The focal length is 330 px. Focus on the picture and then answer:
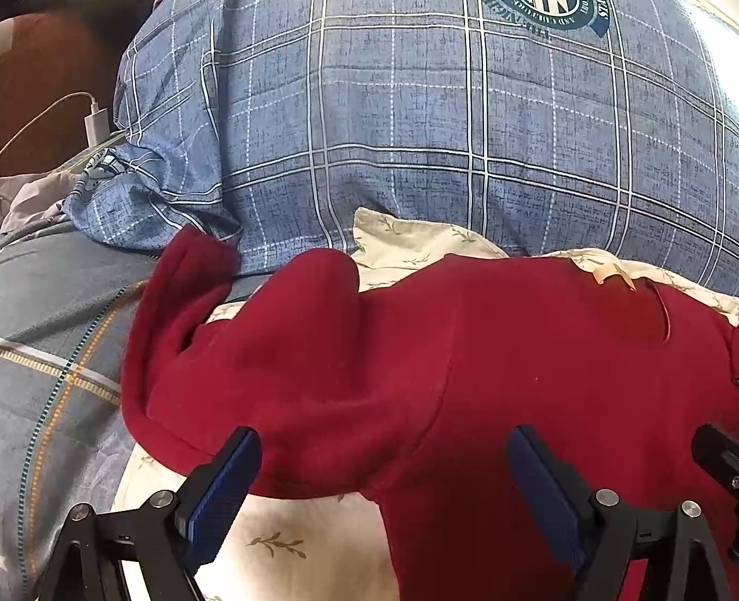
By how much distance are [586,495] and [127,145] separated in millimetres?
515

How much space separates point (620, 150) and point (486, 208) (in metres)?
0.161

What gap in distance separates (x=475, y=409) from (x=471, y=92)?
28.0 cm

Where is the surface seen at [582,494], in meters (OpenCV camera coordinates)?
(0.055, 0.048, 0.063)

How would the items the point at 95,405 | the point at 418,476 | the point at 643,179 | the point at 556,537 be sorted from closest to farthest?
the point at 556,537 < the point at 418,476 < the point at 95,405 < the point at 643,179

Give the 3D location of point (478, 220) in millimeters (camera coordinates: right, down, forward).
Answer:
(105, -80, 312)

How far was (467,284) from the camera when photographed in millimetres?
250

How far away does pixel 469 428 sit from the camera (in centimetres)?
16.0

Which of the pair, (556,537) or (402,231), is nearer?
(556,537)

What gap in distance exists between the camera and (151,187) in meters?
0.296

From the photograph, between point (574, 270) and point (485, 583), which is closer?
point (485, 583)

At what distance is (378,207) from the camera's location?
31.8 cm

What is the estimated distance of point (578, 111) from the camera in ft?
0.793

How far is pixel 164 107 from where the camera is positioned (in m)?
0.320

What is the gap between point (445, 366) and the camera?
0.190 metres

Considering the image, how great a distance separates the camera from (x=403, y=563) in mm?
111

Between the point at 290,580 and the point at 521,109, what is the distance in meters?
0.386

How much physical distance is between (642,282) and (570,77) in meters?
0.213

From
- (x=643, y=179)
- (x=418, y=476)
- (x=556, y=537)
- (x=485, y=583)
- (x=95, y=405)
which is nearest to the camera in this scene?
(x=556, y=537)

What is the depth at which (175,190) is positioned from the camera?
311 mm

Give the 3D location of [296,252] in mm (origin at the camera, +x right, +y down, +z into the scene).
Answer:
(-78, -53, 356)

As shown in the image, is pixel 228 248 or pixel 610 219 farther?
pixel 228 248

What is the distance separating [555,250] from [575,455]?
0.223 m
